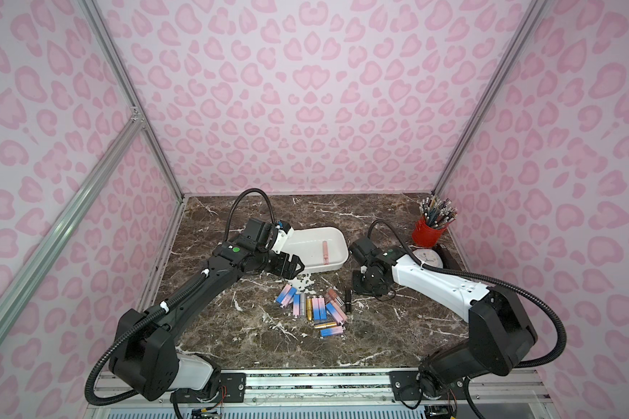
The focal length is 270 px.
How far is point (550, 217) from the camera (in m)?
0.736
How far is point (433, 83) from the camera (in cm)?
90.7
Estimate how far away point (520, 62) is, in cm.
81.2
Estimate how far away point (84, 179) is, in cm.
73.1
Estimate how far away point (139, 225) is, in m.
0.989
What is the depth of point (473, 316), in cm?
44.1
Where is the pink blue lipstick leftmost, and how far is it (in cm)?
(287, 291), 92.0 cm
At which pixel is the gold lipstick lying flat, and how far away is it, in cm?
(320, 326), 85.5 cm
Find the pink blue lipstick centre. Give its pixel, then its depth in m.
(319, 306), 0.886 m
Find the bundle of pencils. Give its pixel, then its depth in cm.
(440, 211), 92.4 cm
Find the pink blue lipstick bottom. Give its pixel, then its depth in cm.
(336, 330), 83.8 cm
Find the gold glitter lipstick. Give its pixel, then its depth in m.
(309, 299), 0.909 m
